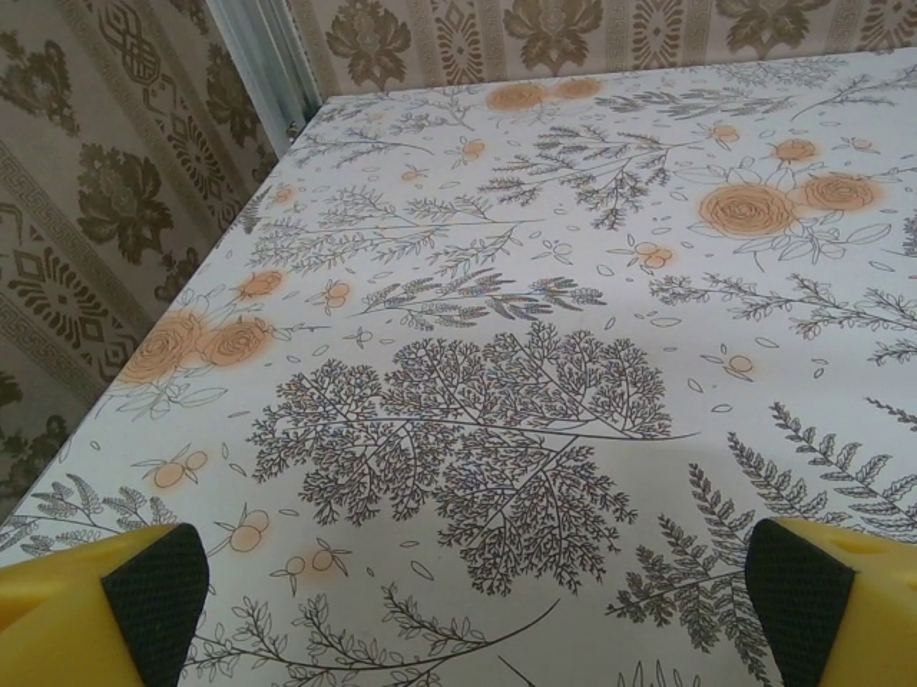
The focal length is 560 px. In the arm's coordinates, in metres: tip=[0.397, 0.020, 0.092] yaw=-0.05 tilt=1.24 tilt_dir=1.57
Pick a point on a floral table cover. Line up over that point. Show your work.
Floral table cover: pixel (476, 407)
Where the gripper would land: (518, 672)
Error right in the picture ≈ -0.008 m
Error up in the picture ≈ 0.089 m
Picture right, in the arm's axes = (cos(yaw), sin(yaw)) = (cos(-0.05), sin(-0.05)) = (0.999, -0.050)
Picture up, in the arm's axes = (-sin(yaw), cos(yaw)) = (0.050, 0.999)
Move = error right · picture right + error up · picture up = -0.008 · (0.999, -0.050) + 0.089 · (0.050, 0.999) = (-0.004, 0.089) m
New position = tip + move = (0.397, 0.020) + (-0.004, 0.089) = (0.393, 0.109) m
Length of the move = √((-0.004)² + 0.089²) = 0.089 m
Lined up before the move (within 0.02 m)? 0.089 ≥ 0.02, so no
